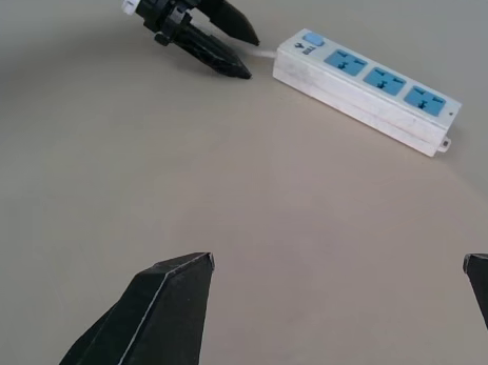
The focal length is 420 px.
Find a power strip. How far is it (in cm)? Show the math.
Location: (394, 104)
Opposite edges: (280, 47), (447, 130)
Apparent size = √((447 - 280)² + (130 - 47)²) = 186 px
Real size ≈ 16.5 cm
Depth = focal length · real size / apparent size = 420 · 16.5 / 186 = 37.3 cm
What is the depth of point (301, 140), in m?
0.373
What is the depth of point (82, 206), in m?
0.280
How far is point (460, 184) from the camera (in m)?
0.383
